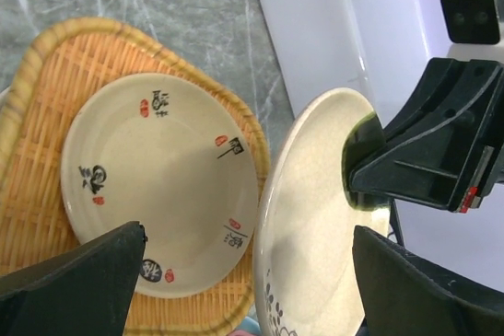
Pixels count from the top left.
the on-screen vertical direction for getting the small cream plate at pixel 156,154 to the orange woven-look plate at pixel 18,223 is down
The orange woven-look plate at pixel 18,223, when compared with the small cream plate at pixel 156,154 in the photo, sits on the left.
